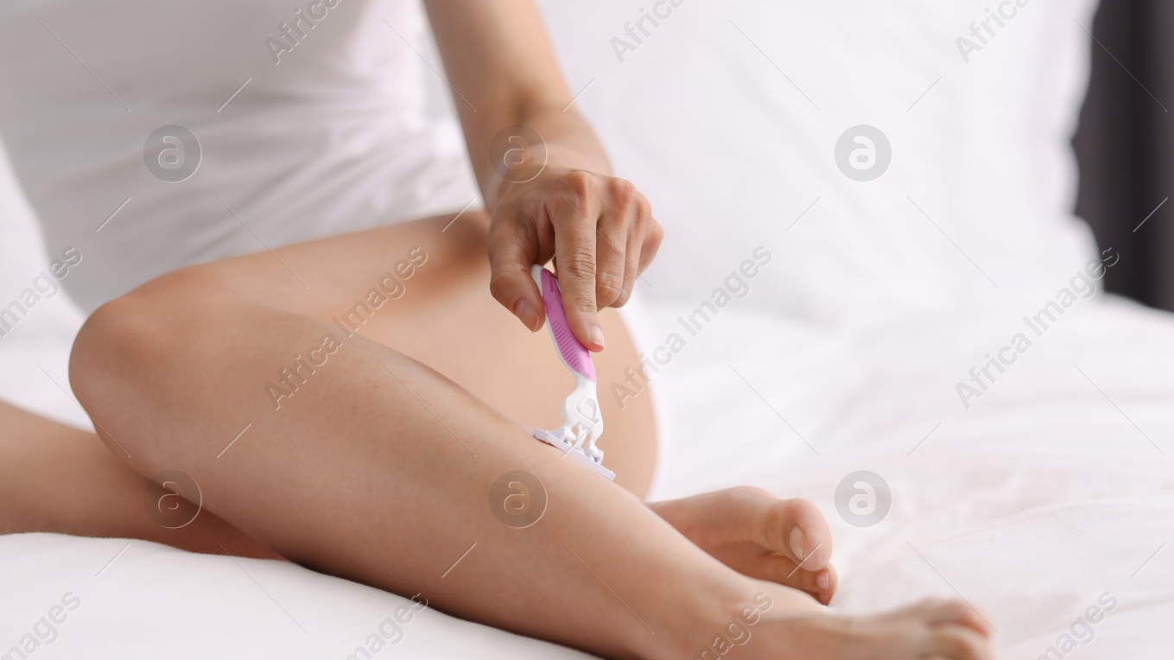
Give me the depth of the white pillow near (835, 73). I need it in m. Reply in plain English.
The depth is 1.63 metres.
What's the pink razor's width? I need it in m. Reply in plain English.
Just about 0.04 metres.
How far into the scene is the pink razor, counting from the camera? I need it in m. Reply in plain English.
Approximately 0.79 metres.
